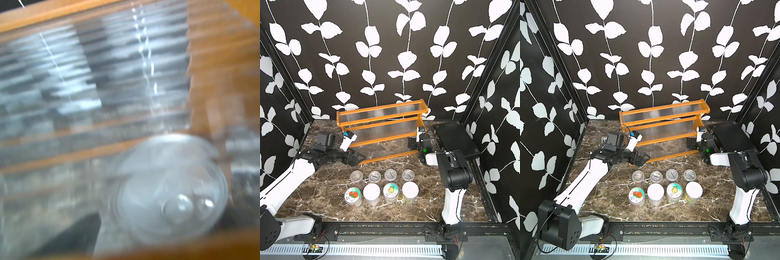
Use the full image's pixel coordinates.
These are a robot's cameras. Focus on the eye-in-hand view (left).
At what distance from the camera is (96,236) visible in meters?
0.163

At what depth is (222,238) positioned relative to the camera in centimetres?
11.9

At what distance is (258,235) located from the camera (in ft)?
0.370

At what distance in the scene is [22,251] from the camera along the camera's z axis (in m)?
0.184

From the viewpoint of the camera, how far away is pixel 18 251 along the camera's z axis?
0.610ft

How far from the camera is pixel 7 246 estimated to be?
0.193 meters

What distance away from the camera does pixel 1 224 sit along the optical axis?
0.213 meters

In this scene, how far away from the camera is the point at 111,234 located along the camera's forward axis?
160 mm

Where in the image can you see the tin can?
(169,192)
